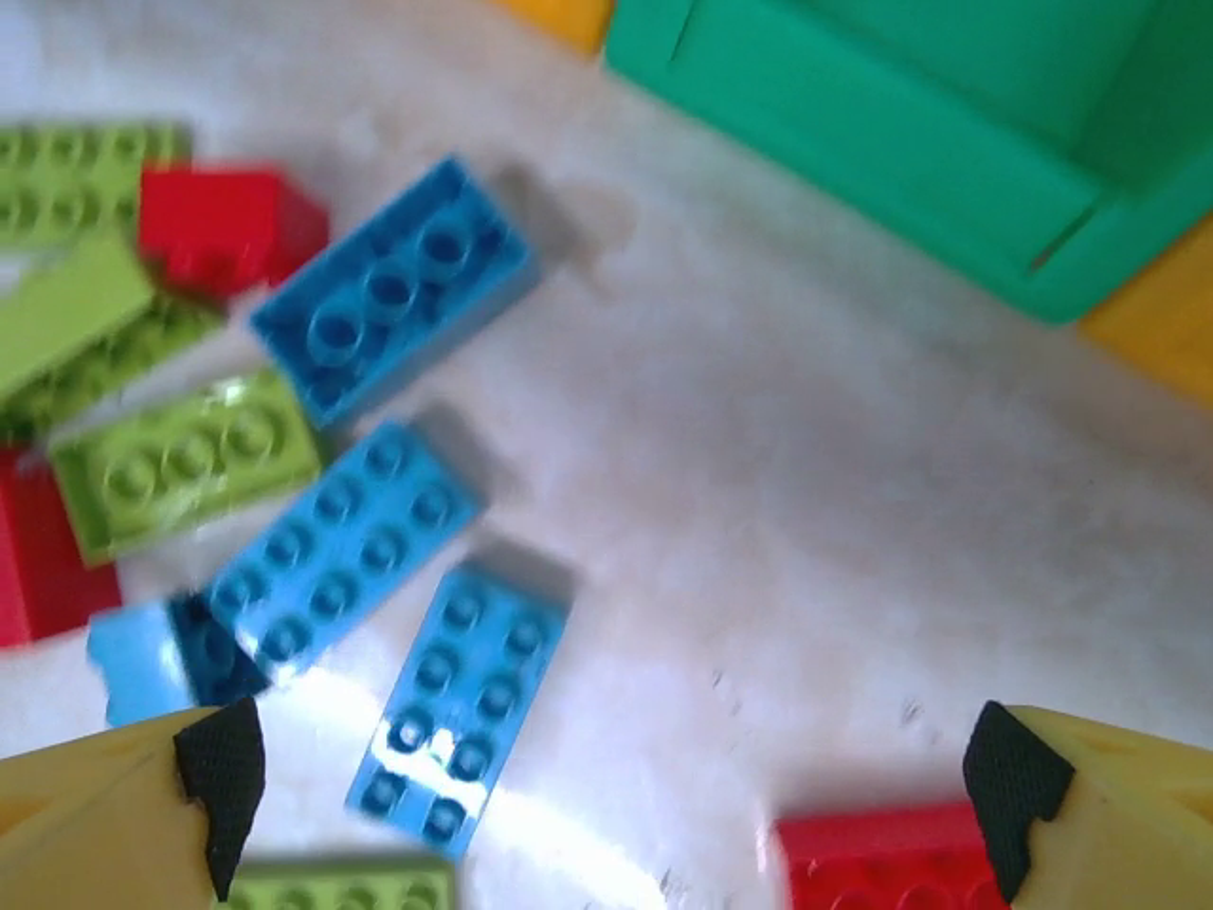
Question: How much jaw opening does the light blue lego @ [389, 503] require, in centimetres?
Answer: 3.1

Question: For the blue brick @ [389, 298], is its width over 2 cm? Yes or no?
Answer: Yes.

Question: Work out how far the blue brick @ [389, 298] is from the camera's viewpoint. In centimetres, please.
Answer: 17.7

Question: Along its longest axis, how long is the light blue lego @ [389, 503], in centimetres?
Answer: 6.5

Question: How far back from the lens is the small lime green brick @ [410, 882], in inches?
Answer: 7.4

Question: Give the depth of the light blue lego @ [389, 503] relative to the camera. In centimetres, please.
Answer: 17.7

